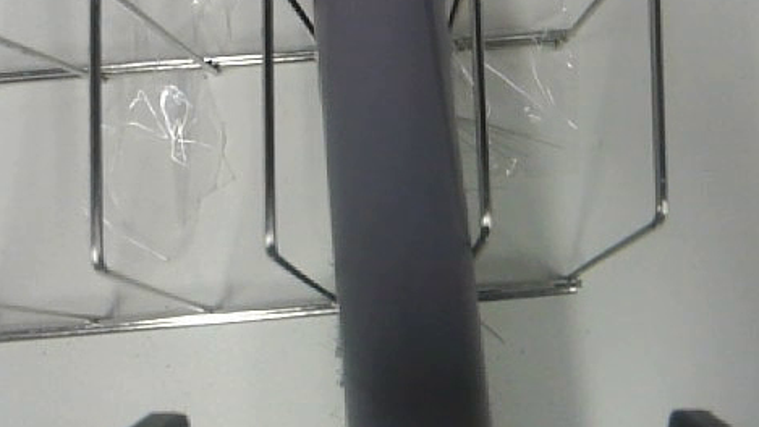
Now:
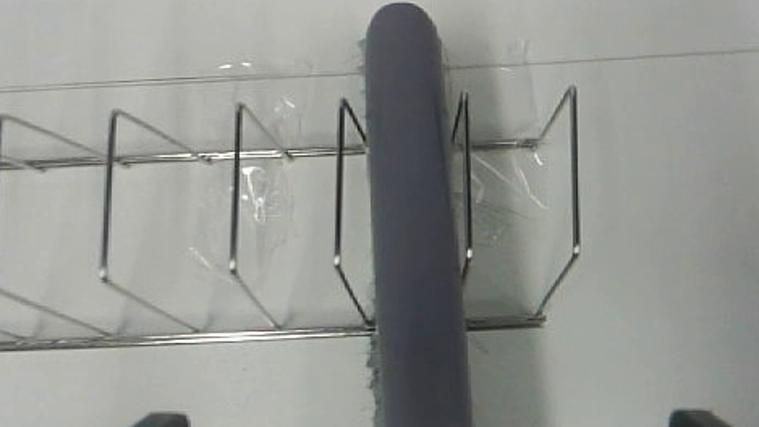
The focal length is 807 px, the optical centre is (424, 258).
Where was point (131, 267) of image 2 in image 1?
[2, 232]
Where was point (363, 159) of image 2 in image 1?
[314, 68]
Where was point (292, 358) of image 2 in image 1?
[234, 349]
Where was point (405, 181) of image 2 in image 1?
[376, 105]
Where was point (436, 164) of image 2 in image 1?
[424, 74]
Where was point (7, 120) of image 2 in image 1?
out of view
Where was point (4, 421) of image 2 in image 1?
out of view
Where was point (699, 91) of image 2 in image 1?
out of view
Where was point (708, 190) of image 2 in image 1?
out of view
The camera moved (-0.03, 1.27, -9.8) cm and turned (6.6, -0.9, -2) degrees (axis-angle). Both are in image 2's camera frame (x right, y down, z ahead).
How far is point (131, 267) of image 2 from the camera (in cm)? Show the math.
In image 1: (2, 232)
Lens distortion: small
With the camera's turn undone = (2, 232) rotated by (-6.6, 0.9, 2) degrees = (17, 311)
Shift in x = 17 − 131 = -114 px
Pixels from centre = 17 − 424 = -407 px
Depth = (focal length × move right − pixels from centre × move ahead) / shift = (807 × (-0.03) − (-407) × (-9.8)) / (-114) = (-24.21 − 3988.6) / (-114) = -4012.81 / (-114) = 35.2 cm
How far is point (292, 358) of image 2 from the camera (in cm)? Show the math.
In image 1: (234, 349)
Lens distortion: small
With the camera's turn undone = (234, 349) rotated by (-6.6, 0.9, 2) degrees = (239, 438)
Shift in y = 438 − 358 = 80 px
Pixels from centre = 438 − 258 = 180 px
Depth = (focal length × move down − pixels from centre × move ahead) / shift = (807 × 1.27 − 180 × (-9.8)) / 80 = (1024.89 − (-1764)) / 80 = 2788.89 / 80 = 34.9 cm
